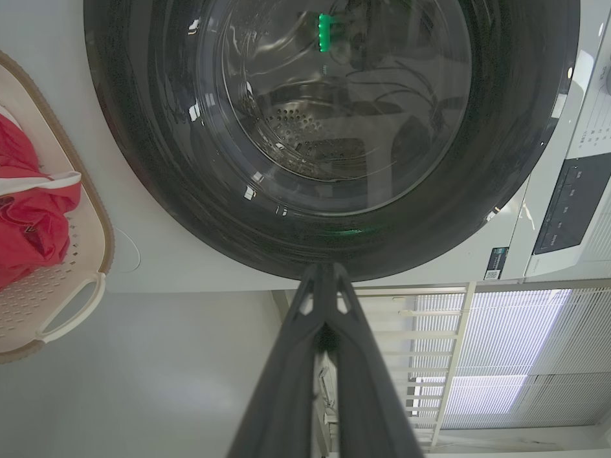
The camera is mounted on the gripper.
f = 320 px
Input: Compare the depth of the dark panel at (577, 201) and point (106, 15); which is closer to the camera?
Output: Point (106, 15).
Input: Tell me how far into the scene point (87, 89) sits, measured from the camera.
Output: ~0.349 m.
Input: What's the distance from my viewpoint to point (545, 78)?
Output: ~0.270 m.
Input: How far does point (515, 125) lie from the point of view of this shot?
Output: ~0.301 m.
